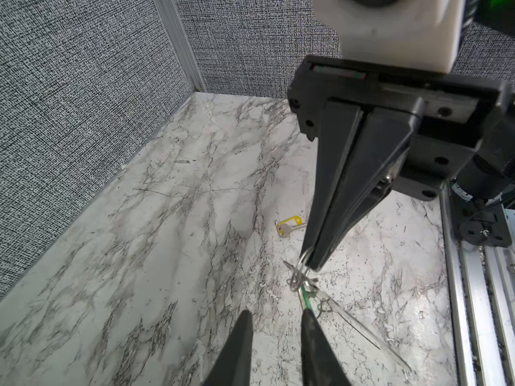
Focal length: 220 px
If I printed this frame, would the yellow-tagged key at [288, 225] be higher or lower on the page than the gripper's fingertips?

Higher

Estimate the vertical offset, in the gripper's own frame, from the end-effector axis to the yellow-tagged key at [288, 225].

12.9 centimeters down

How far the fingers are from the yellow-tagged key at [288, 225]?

Approximately 29.8 centimeters

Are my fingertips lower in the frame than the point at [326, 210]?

Yes

